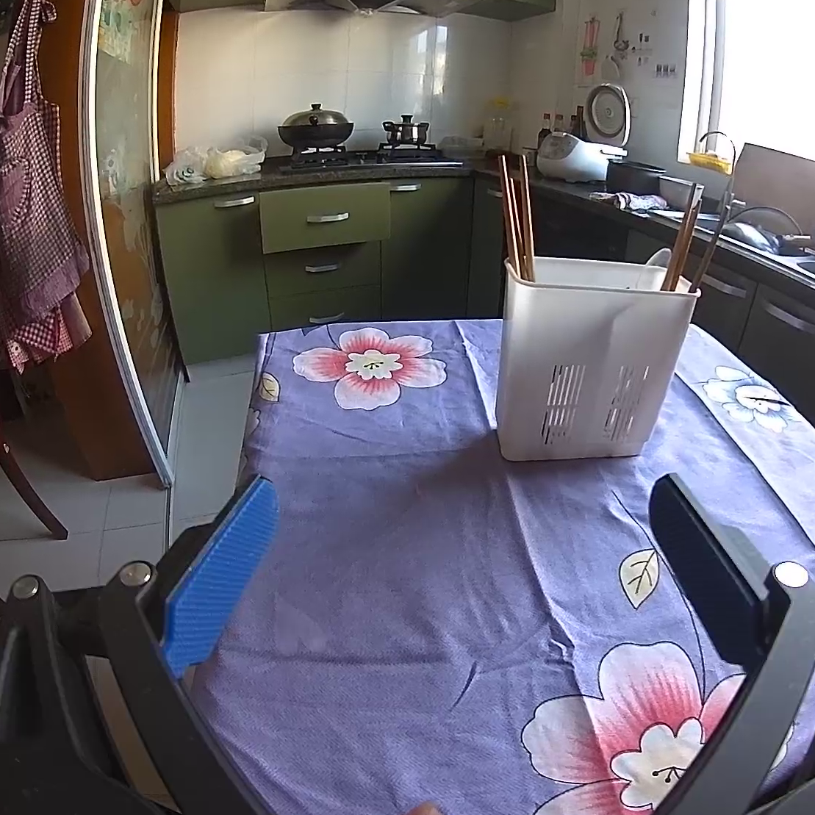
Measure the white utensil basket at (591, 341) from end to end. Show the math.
True span ≈ 16.4 cm
Edge pixels: (590, 456), (603, 261)
Span in pixels = sqrt((603 - 590)^2 + (456 - 261)^2) = 195 px
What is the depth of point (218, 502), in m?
1.158
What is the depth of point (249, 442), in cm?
37.0
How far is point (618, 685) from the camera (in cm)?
19.7
